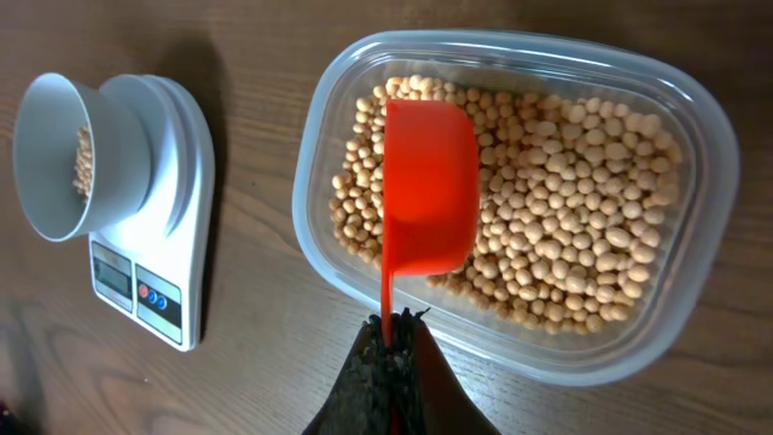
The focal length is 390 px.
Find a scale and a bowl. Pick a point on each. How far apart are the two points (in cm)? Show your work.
Scale: at (146, 249), depth ≈ 33.0 cm
Bowl: at (63, 106), depth ≈ 30.5 cm
Offset in the image plane ≈ 12.5 cm
Depth offset = 33.0 − 30.5 = 2.5 cm
Distance = √(offset in the image plane² + depth offset²) = √(12.5² + 2.5²) = 12.7 cm
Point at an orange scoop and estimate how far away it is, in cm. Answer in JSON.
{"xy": [430, 149], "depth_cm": 11.3}
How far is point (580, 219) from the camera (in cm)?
15.2
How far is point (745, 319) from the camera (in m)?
0.17
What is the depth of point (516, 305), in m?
0.16
